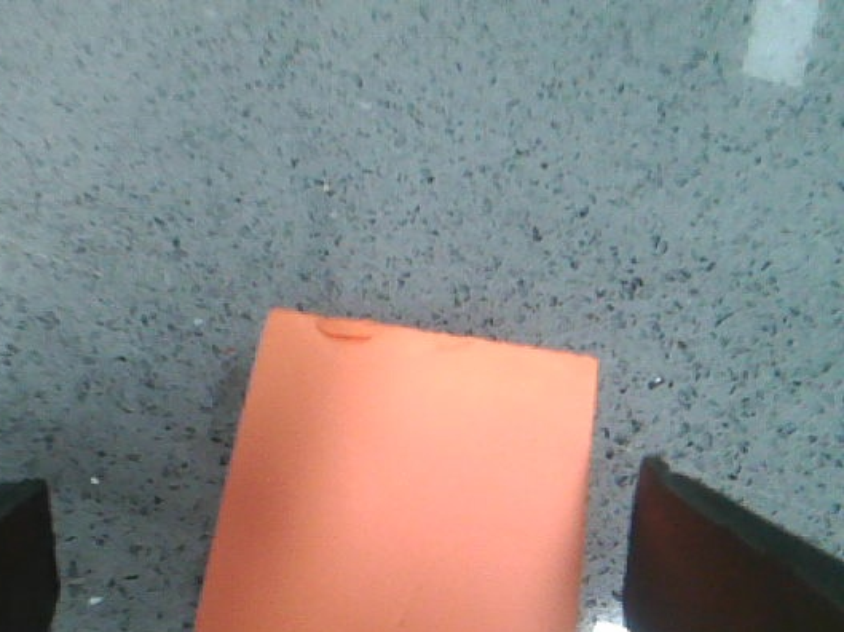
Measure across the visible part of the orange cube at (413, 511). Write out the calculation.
Physical size ~ 5.9 cm
Edges: (228, 474), (582, 545)
Size in the image = sqrt((582 - 228)**2 + (545 - 474)**2) = 361 px
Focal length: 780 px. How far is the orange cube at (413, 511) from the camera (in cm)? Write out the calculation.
Distance = focal length * physical size / size in the image = 780 * 5.9 / 361 = 12.7 cm
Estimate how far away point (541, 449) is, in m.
0.13
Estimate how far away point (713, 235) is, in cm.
20.6
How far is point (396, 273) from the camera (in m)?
0.21
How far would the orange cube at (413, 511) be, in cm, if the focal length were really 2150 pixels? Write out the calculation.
Distance = focal length * physical size / size in the image = 2150 * 5.9 / 361 = 35.1 cm
